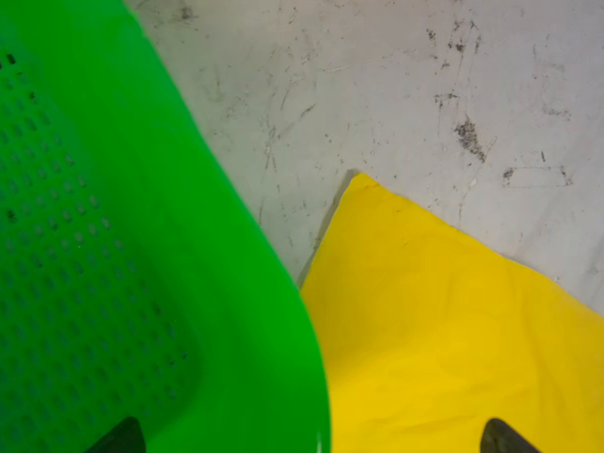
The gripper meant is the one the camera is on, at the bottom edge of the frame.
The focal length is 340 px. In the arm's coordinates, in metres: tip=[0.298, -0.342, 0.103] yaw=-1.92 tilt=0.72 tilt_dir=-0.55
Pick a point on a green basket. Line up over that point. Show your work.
Green basket: at (106, 300)
Spot straight below the gripper: (285, 393)
Offset right in the picture ≈ -0.088 m
Offset up in the picture ≈ 0.043 m
Picture right, in the arm's axes = (cos(yaw), sin(yaw)) = (cos(-1.92), sin(-1.92)) = (-0.342, -0.940)
Picture up, in the arm's axes = (-sin(yaw), cos(yaw)) = (0.940, -0.342)
Move = offset right × picture right + offset up × picture up = -0.088 × (-0.342, -0.940) + 0.043 × (0.940, -0.342) = (0.071, 0.068) m
New position = tip + move = (0.298, -0.342) + (0.071, 0.068) = (0.369, -0.274) m
Distance to move = √(0.071² + 0.068²) = 0.098 m
Lined up before the move (within 0.02 m)? 0.098 ≥ 0.02, so no
